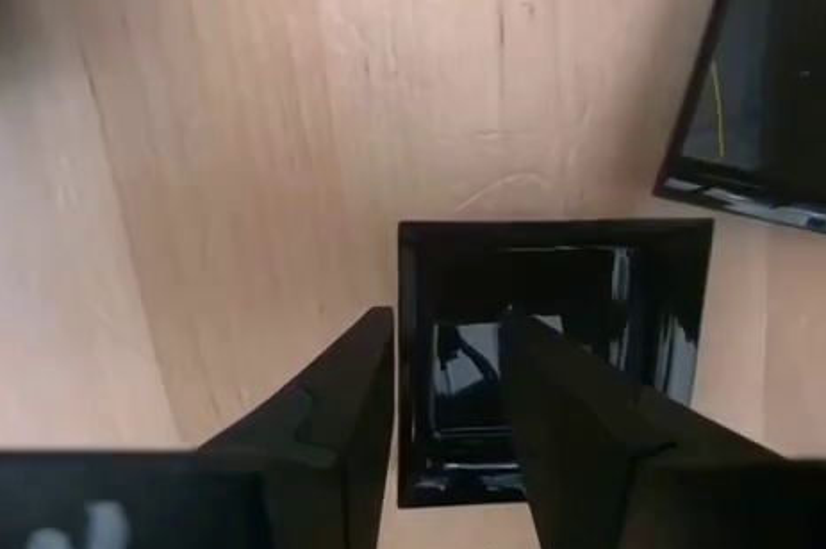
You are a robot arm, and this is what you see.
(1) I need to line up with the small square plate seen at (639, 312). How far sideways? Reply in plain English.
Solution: Roughly 4.2 centimetres right for the small square plate seen at (639, 312).
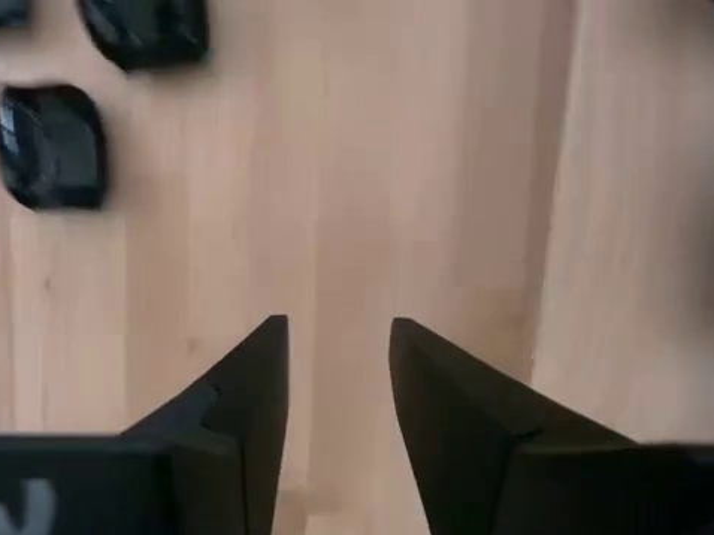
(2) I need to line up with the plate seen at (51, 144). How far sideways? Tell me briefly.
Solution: Roughly 17.8 centimetres left for the plate.
